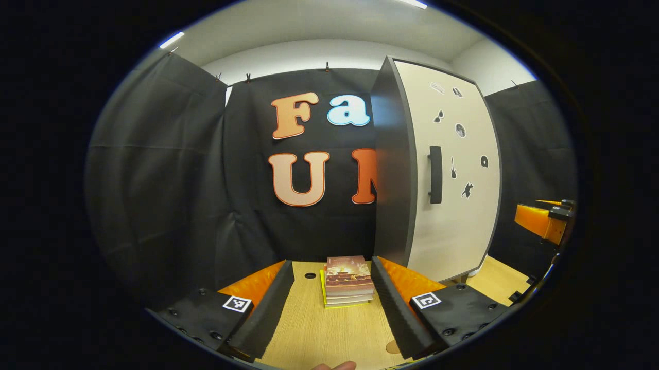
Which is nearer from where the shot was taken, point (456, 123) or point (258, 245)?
point (456, 123)

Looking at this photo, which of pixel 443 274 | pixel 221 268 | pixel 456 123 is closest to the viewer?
pixel 456 123

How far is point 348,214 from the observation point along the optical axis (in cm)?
86.6

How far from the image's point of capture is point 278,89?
2.719ft

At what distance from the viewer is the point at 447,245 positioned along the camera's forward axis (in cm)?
37.4

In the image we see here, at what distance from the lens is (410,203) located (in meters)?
0.373

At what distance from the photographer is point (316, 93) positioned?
0.848m

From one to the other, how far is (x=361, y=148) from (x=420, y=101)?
0.513 meters

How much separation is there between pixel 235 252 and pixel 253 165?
0.568 metres

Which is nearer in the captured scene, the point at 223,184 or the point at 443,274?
the point at 443,274

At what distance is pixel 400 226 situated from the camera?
1.420 ft

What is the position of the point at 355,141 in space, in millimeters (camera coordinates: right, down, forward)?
(121, -283, 850)

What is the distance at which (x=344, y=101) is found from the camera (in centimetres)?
85.1

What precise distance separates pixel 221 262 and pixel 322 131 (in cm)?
96.8

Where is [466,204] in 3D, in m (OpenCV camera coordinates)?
(0.379, 0.053, 0.357)

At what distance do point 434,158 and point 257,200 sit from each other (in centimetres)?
88.1

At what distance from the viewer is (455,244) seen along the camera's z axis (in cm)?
37.3

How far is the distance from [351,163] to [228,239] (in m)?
0.808

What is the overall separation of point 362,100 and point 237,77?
925mm

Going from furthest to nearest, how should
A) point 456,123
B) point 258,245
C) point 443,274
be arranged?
point 258,245 > point 443,274 > point 456,123

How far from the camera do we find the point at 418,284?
0.284ft

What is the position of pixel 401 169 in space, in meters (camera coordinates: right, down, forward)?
(0.188, -0.056, 0.427)

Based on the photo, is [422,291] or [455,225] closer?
[422,291]
